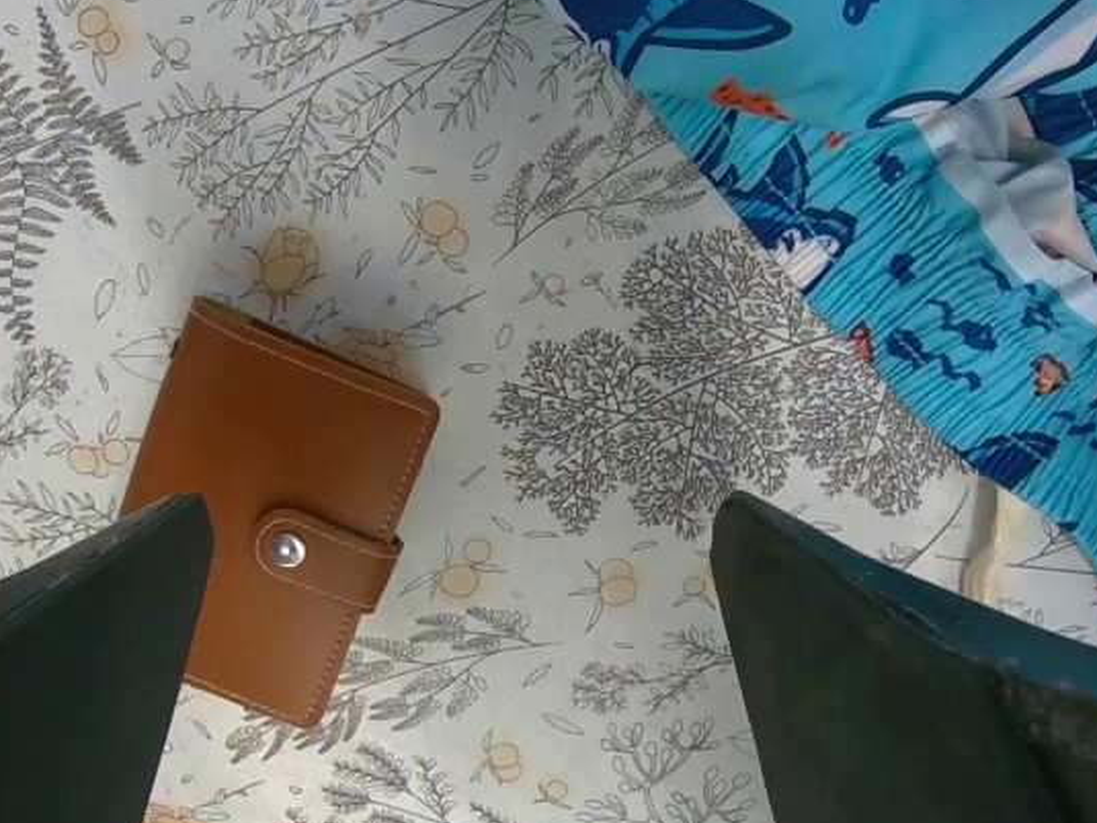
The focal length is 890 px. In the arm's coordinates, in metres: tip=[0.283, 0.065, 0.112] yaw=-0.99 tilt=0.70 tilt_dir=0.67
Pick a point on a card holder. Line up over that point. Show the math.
Card holder: at (288, 434)
Going straight down, the gripper lands at: (487, 400)
Gap right in the image ≈ -0.053 m
Gap up in the image ≈ -0.006 m
Image right, in the arm's axes = (cos(yaw), sin(yaw)) = (cos(-0.99), sin(-0.99)) = (0.549, -0.836)
Image up, in the arm's axes = (-sin(yaw), cos(yaw)) = (0.836, 0.549)
Move = gap right · image right + gap up · image up = -0.053 · (0.549, -0.836) + (-0.006) · (0.836, 0.549) = (-0.034, 0.041) m
Target = tip + move = (0.283, 0.065) + (-0.034, 0.041) = (0.249, 0.106) m
Distance to move = √((-0.034)² + 0.041²) = 0.053 m
Already lined up (within 0.02 m)? 0.053 ≥ 0.02, so no
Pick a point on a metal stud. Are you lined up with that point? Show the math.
Metal stud: at (288, 546)
Going straight down, the gripper lands at: (487, 400)
Gap right in the image ≈ -0.052 m
Gap up in the image ≈ -0.036 m
Image right, in the arm's axes = (cos(yaw), sin(yaw)) = (cos(-0.99), sin(-0.99)) = (0.549, -0.836)
Image up, in the arm's axes = (-sin(yaw), cos(yaw)) = (0.836, 0.549)
Move = gap right · image right + gap up · image up = -0.052 · (0.549, -0.836) + (-0.036) · (0.836, 0.549) = (-0.059, 0.024) m
Target = tip + move = (0.283, 0.065) + (-0.059, 0.024) = (0.224, 0.089) m
Distance to move = √((-0.059)² + 0.024²) = 0.064 m
Lined up (within 0.02 m)? 0.064 ≥ 0.02, so no
